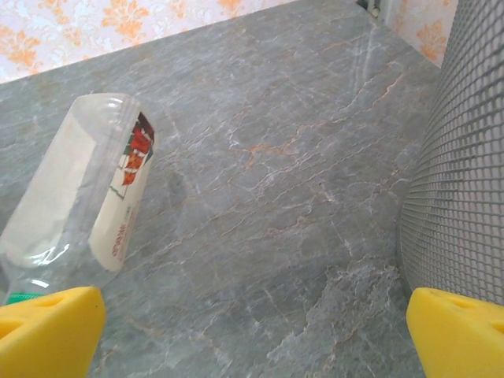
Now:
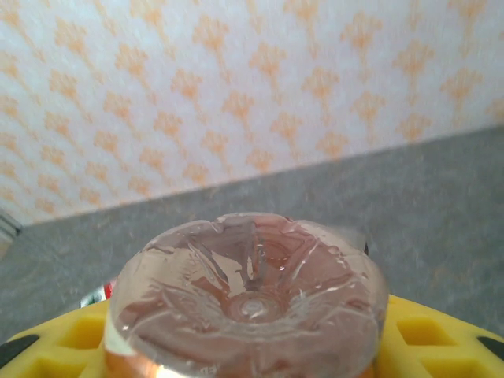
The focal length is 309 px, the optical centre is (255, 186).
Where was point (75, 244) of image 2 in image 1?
out of view
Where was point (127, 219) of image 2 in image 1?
out of view
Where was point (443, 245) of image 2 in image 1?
[264, 116]
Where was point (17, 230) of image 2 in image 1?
out of view
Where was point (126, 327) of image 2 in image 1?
on the gripper
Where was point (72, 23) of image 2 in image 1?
out of view
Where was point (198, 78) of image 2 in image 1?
out of view
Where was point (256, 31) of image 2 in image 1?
out of view
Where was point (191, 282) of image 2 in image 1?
moved
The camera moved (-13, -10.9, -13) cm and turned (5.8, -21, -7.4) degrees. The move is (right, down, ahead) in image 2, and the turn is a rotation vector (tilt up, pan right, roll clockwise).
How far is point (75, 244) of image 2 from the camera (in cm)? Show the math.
In image 1: out of view, so can't triangulate
Depth ≈ 67.4 cm
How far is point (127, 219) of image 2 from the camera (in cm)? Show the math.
In image 1: out of view, so can't triangulate
Depth ≈ 67.7 cm
